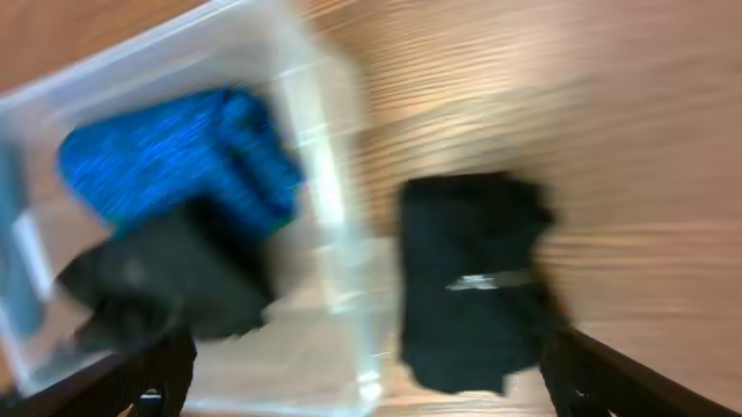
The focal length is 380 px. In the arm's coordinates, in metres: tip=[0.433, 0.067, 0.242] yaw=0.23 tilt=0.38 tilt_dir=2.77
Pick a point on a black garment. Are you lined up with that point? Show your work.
Black garment: pixel (475, 219)
Spot straight below the gripper: (452, 199)
Error right in the image ~ 0.017 m
Error up in the image ~ -0.014 m
Image right, in the arm's axes = (cos(yaw), sin(yaw)) = (cos(0.23), sin(0.23)) = (0.974, 0.228)
Image up, in the arm's axes = (-sin(yaw), cos(yaw)) = (-0.228, 0.974)
Move = error right * image right + error up * image up = 0.017 * (0.974, 0.228) + (-0.014) * (-0.228, 0.974) = (0.020, -0.010) m
New position = tip + move = (0.433, 0.067) + (0.020, -0.010) = (0.453, 0.057) m
Length of the move = sqrt(0.020**2 + (-0.010)**2) = 0.022 m
Lined up (within 0.02 m)? 0.022 >= 0.02, so no
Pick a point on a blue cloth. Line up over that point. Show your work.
Blue cloth: pixel (191, 148)
Spot straight below the gripper: (452, 199)
Error right in the image ~ -0.225 m
Error up in the image ~ 0.033 m
Image right, in the arm's axes = (cos(yaw), sin(yaw)) = (cos(0.23), sin(0.23)) = (0.974, 0.228)
Image up, in the arm's axes = (-sin(yaw), cos(yaw)) = (-0.228, 0.974)
Move = error right * image right + error up * image up = -0.225 * (0.974, 0.228) + 0.033 * (-0.228, 0.974) = (-0.227, -0.019) m
New position = tip + move = (0.433, 0.067) + (-0.227, -0.019) = (0.206, 0.048) m
Length of the move = sqrt((-0.227)**2 + (-0.019)**2) = 0.228 m
Lined up before the move (within 0.02 m)? 0.228 >= 0.02, so no
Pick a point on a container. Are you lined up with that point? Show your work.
Container: pixel (297, 370)
Spot straight below the gripper: (452, 199)
Error right in the image ~ -0.170 m
Error up in the image ~ -0.220 m
Image right, in the arm's axes = (cos(yaw), sin(yaw)) = (cos(0.23), sin(0.23)) = (0.974, 0.228)
Image up, in the arm's axes = (-sin(yaw), cos(yaw)) = (-0.228, 0.974)
Move = error right * image right + error up * image up = -0.170 * (0.974, 0.228) + (-0.220) * (-0.228, 0.974) = (-0.115, -0.253) m
New position = tip + move = (0.433, 0.067) + (-0.115, -0.253) = (0.318, -0.186) m
Length of the move = sqrt((-0.115)**2 + (-0.253)**2) = 0.278 m
Lined up (within 0.02 m)? 0.278 >= 0.02, so no
